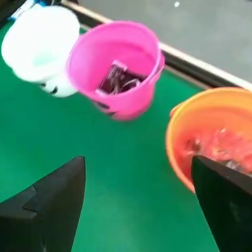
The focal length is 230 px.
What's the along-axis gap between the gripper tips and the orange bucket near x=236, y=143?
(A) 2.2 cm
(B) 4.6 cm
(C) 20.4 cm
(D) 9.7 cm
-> (C)
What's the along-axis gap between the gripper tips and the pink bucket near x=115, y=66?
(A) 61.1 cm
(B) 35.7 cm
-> (B)
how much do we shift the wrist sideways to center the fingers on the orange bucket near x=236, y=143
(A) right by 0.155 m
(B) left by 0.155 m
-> (A)
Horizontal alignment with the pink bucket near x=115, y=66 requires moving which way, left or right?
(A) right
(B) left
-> (B)
